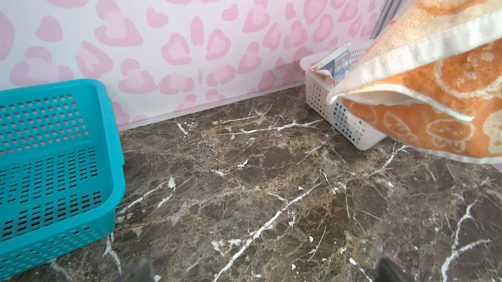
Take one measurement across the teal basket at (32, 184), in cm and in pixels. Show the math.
True size ≈ 24.6 cm
Opposite edges: (10, 90), (36, 265)
Apparent size = √((36 - 10)² + (265 - 90)²) = 177 px
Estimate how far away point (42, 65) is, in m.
0.369
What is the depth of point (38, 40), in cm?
35.0
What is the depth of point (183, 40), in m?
0.462
